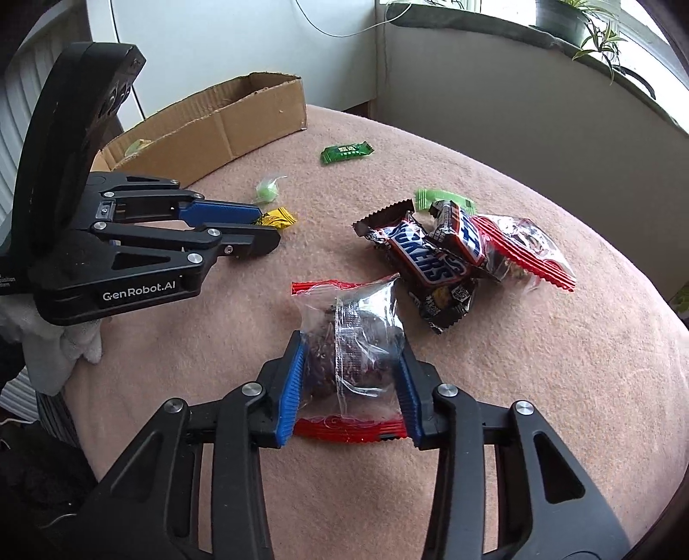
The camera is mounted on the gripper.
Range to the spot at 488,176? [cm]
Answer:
The camera is 20.7cm from the spot at 488,176.
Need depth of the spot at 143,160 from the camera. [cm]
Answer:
Maybe 16.8cm.
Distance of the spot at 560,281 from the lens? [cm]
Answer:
It's 8.3cm away.
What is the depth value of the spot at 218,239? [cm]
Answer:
The depth is 12.1cm.
